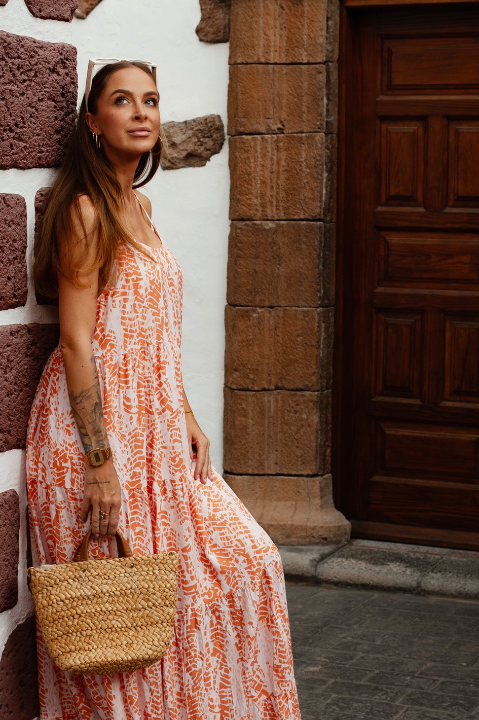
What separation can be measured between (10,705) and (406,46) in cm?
342

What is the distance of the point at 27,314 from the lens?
110 inches

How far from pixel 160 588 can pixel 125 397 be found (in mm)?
423

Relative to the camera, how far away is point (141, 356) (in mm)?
2883

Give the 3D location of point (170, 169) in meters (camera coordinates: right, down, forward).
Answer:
(-0.29, -0.81, 5.41)

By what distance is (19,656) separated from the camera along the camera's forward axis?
286 centimetres

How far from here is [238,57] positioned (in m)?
5.22

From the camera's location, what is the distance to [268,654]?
3.01 meters

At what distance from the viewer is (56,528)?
2.82 meters

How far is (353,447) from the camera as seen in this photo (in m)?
5.53

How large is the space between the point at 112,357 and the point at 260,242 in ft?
8.16

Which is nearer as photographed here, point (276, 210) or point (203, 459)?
point (203, 459)

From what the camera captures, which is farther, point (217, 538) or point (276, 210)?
point (276, 210)

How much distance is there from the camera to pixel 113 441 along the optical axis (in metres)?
2.85

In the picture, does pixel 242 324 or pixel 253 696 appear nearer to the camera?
pixel 253 696

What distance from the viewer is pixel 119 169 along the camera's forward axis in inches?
115

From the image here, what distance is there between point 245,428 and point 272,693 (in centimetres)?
239

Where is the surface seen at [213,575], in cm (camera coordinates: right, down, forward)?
(-6, 49, 297)

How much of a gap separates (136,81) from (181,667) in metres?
1.33

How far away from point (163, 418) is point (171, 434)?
4cm

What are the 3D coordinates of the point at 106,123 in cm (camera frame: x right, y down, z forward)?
(-30, -53, 287)
